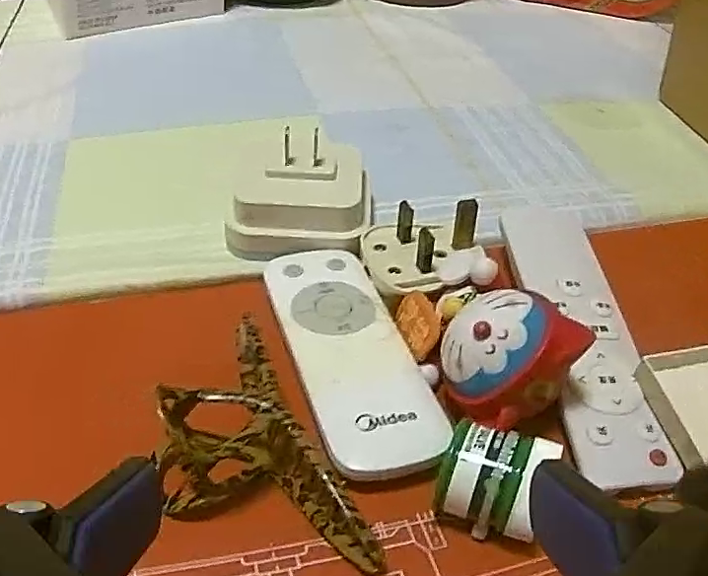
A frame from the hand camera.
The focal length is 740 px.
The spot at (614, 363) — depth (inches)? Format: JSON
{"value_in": 10.3}

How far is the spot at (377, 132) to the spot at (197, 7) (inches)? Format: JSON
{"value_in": 9.1}

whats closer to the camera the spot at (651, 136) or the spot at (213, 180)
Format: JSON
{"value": "spot at (213, 180)"}

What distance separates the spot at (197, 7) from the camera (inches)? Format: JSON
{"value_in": 21.5}

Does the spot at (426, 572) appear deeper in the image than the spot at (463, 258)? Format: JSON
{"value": false}

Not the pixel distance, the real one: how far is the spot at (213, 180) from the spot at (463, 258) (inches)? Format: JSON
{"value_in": 5.5}

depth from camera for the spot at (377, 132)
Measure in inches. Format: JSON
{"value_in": 16.4}

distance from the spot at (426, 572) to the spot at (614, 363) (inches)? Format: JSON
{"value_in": 4.3}

